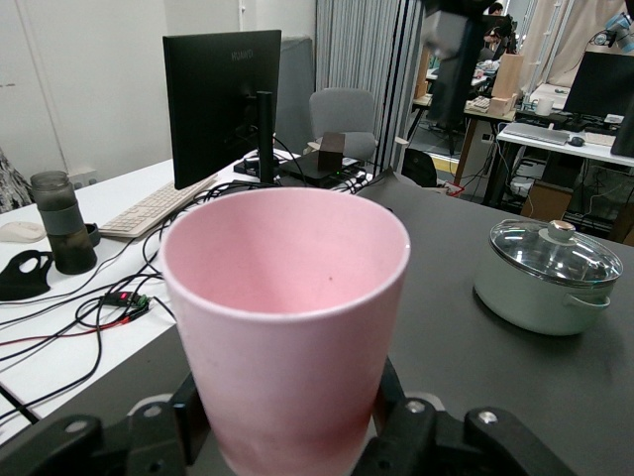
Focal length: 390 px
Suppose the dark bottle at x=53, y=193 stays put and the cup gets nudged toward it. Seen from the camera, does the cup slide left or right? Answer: Left.
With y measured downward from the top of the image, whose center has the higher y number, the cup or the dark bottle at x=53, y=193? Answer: The cup.
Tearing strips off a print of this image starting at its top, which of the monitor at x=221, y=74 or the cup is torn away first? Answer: The monitor.
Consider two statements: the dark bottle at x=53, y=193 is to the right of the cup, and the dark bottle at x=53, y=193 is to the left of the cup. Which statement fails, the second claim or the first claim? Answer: The first claim.
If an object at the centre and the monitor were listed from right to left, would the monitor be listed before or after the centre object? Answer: After.
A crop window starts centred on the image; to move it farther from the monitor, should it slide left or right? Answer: Right.
